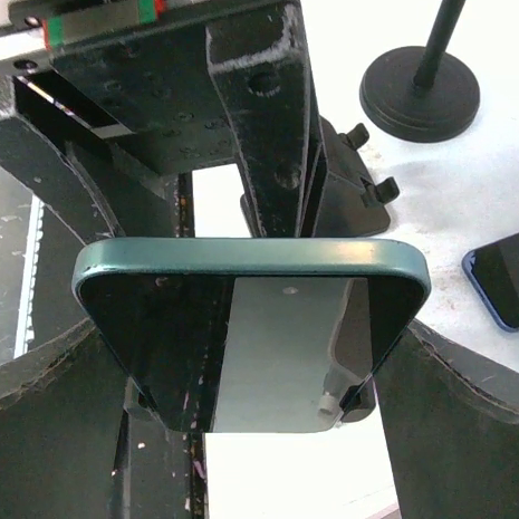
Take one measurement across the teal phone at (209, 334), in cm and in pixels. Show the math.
Physical size ≈ 6.6 cm
Edges: (101, 334), (398, 336)
Apparent size = sqrt((398 - 101)^2 + (336 - 334)^2) = 297 px
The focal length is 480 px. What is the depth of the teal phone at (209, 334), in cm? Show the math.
Depth = focal length * physical size / apparent size = 480 * 6.6 / 297 = 10.7 cm
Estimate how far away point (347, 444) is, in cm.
33.2
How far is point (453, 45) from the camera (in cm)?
49.6
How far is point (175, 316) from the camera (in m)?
0.100
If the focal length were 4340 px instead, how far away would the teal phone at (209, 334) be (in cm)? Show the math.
Depth = focal length * physical size / apparent size = 4340 * 6.6 / 297 = 96.4 cm
